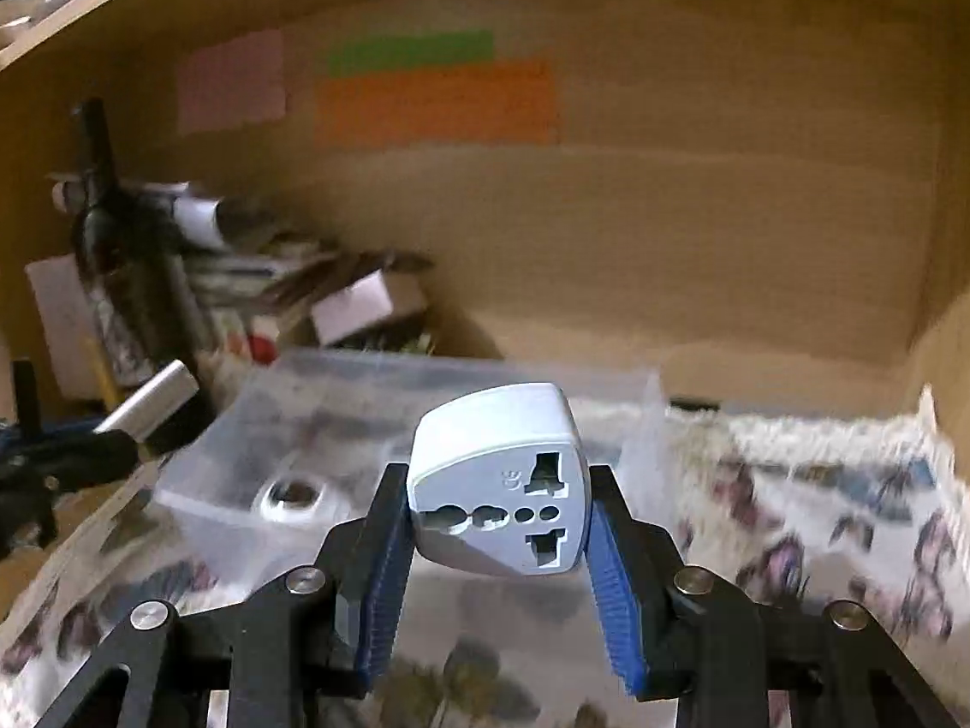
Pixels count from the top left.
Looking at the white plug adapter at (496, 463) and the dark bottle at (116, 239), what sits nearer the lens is the white plug adapter.
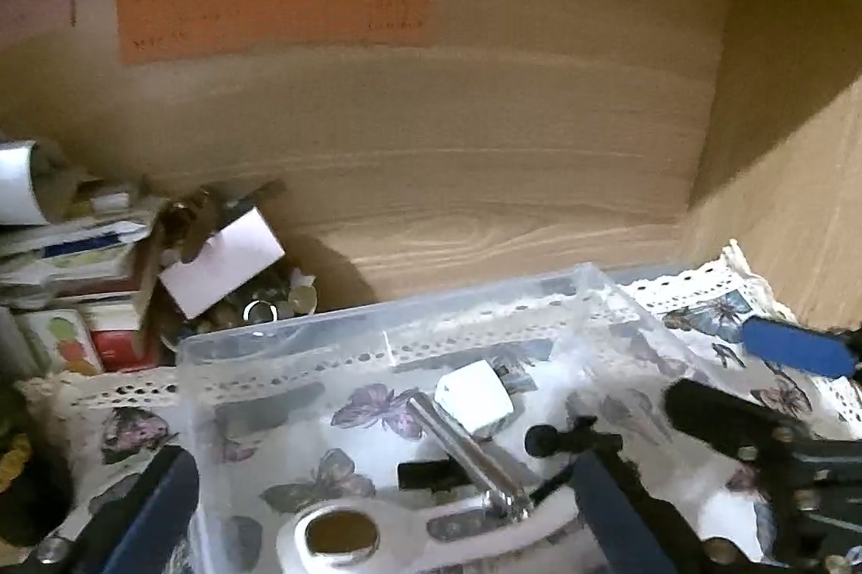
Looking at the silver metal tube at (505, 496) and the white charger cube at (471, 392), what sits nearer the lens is the silver metal tube.
